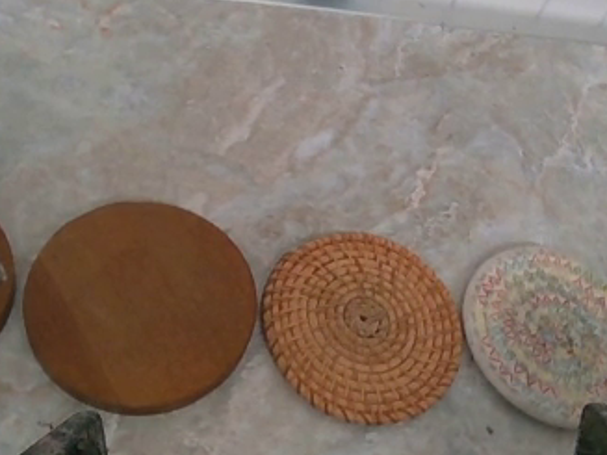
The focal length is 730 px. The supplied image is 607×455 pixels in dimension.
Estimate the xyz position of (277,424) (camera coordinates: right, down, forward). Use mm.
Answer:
(-12, 92, 345)

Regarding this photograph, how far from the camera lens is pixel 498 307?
1.309ft

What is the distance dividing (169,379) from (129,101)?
0.178 meters

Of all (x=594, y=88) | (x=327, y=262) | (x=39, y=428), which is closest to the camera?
(x=39, y=428)

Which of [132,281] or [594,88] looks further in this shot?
[594,88]

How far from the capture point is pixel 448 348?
14.98 inches

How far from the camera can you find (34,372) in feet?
1.097

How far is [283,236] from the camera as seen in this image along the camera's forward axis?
0.403m

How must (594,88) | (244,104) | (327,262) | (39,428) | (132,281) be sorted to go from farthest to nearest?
(594,88) > (244,104) > (327,262) > (132,281) > (39,428)

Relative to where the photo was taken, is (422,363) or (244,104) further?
(244,104)

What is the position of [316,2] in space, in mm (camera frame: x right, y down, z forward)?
(10, -170, 545)

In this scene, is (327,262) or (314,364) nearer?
(314,364)

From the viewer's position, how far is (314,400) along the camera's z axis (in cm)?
34.9

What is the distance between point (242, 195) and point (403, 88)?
0.489ft

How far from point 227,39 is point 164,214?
15.2 cm

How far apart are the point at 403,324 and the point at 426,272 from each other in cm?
3.7

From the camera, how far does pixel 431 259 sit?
416 mm

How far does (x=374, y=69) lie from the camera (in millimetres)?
491

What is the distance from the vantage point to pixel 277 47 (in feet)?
1.585

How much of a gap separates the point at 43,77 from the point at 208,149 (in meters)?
0.106

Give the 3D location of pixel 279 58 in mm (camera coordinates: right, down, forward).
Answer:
(-16, -112, 478)

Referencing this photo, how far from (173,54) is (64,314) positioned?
19.2 cm

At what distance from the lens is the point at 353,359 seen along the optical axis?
1.198 ft
